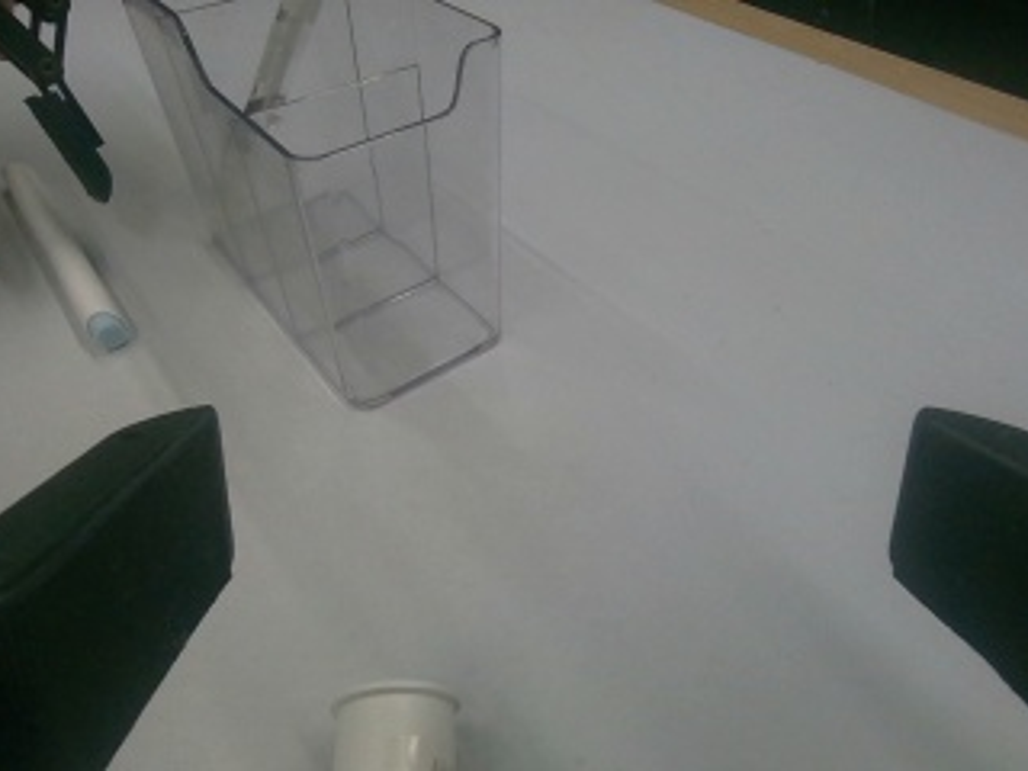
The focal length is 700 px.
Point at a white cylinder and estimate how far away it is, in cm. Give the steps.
Position in the image: (396, 724)
Edge pixels: (335, 726), (457, 726)
Apparent size = 457 - 335 = 122 px
Real size ≈ 2.4 cm
Depth = focal length × real size / apparent size = 700 × 2.4 / 122 = 13.8 cm
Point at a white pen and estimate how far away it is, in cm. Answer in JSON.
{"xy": [59, 268], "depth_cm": 26.3}
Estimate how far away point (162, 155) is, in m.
0.337
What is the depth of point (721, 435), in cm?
21.4
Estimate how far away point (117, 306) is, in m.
0.249
